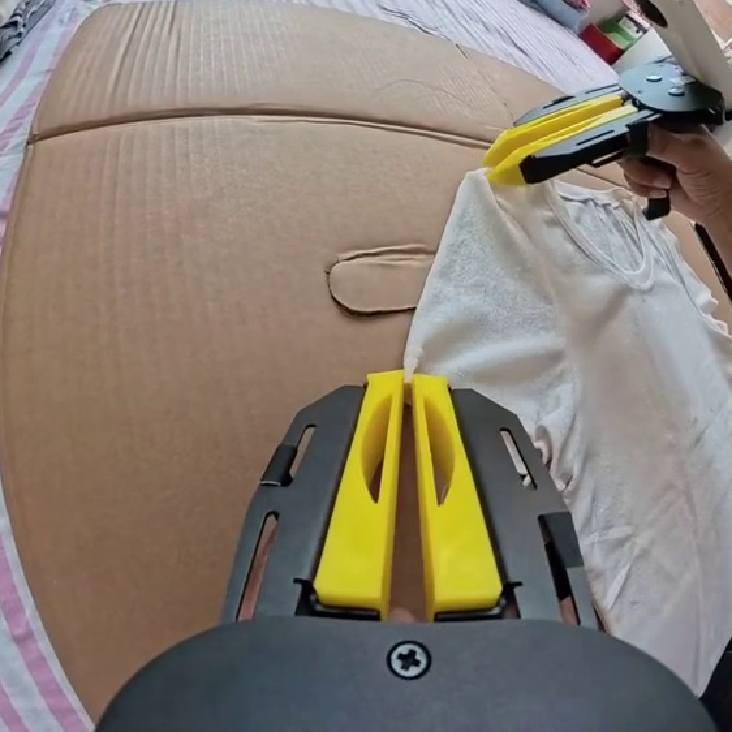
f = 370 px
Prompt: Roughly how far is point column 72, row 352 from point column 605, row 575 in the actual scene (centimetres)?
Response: 38.1 centimetres

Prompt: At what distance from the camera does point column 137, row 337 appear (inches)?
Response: 6.6 inches

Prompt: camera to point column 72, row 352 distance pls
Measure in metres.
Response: 0.152 metres

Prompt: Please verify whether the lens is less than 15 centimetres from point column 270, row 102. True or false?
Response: false

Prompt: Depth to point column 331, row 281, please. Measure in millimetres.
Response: 217 millimetres

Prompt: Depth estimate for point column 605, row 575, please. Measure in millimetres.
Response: 219 millimetres

